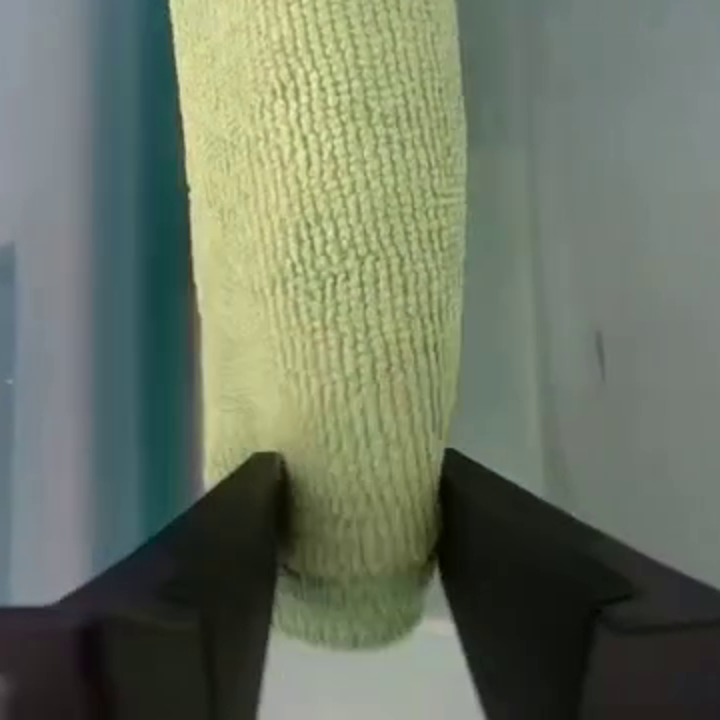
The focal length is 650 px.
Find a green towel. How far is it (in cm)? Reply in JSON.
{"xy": [317, 79], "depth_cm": 9.3}
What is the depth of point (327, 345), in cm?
9.7
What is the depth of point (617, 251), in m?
0.132
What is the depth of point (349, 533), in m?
0.099
